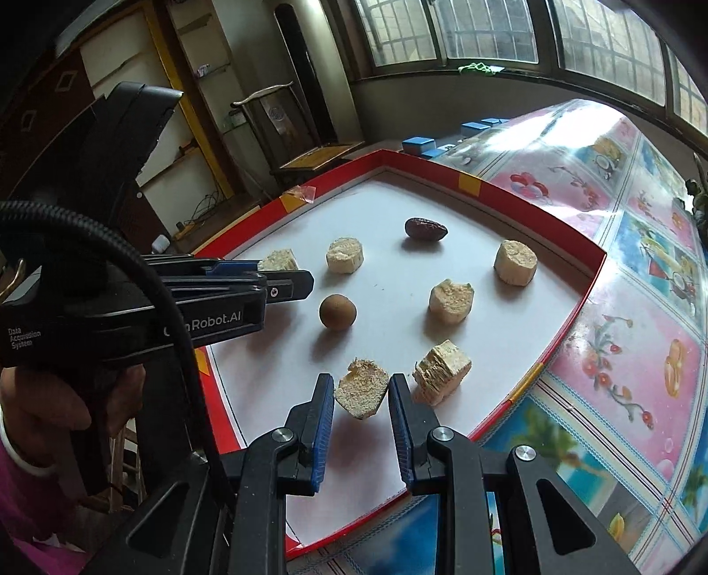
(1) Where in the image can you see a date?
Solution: [425, 229]
